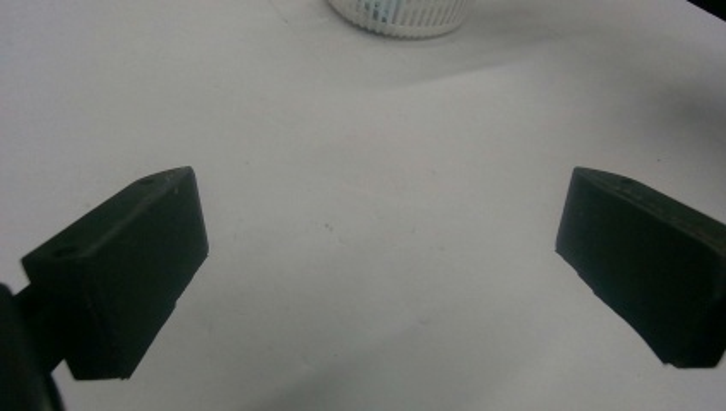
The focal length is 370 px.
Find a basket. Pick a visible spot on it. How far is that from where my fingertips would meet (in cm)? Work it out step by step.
Where the fingertips would meet: at (379, 189), depth ≈ 10.8 cm
Basket: at (415, 19), depth ≈ 27.8 cm
Ahead = object depth - fingertip depth = 27.8 - 10.8 = 17.0 cm
Right of the fingertips ≈ 3.4 cm
Down from the fingertips ≈ -13.5 cm
Total distance = sqrt(ahead^2 + right^2 + down^2) = sqrt(17.0^2 + 3.4^2 + (-13.5)^2) = 22.0 cm
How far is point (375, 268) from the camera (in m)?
0.171
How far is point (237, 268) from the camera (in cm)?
15.8
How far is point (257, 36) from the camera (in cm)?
25.7
